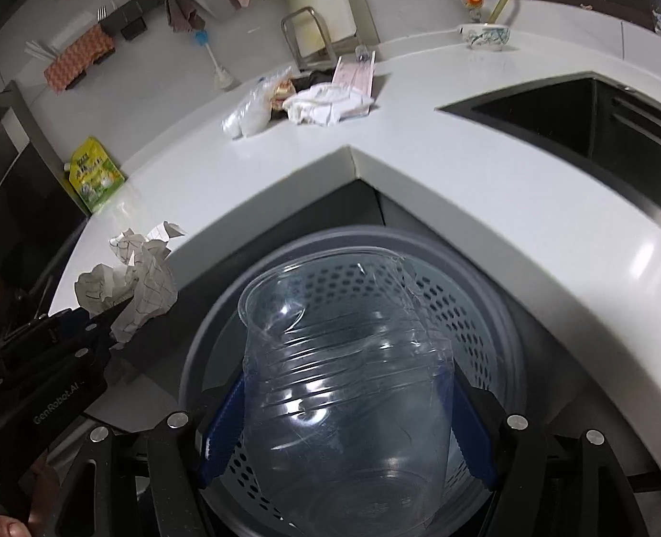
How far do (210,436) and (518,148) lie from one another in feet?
0.770

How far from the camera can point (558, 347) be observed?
0.130 m

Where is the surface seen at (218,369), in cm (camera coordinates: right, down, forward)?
(-10.8, 9.4, 25.5)

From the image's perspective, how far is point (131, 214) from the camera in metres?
0.362

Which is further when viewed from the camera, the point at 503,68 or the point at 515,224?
the point at 503,68

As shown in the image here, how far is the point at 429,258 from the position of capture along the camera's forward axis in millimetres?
221

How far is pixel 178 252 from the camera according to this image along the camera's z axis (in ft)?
0.744

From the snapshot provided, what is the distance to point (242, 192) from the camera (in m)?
0.243

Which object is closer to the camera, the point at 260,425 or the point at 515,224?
the point at 260,425

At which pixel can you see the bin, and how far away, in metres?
(480,311), 0.184 metres

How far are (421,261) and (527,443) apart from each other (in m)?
0.186

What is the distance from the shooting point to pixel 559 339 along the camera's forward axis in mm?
113

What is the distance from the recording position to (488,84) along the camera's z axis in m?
0.269

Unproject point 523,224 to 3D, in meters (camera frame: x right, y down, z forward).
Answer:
(0.096, -0.024, 0.125)

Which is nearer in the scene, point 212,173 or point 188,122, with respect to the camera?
point 212,173

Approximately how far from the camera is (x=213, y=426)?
0.070 metres

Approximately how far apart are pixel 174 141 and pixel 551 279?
0.807m

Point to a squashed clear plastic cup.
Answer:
(346,387)

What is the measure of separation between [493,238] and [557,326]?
0.184 ft
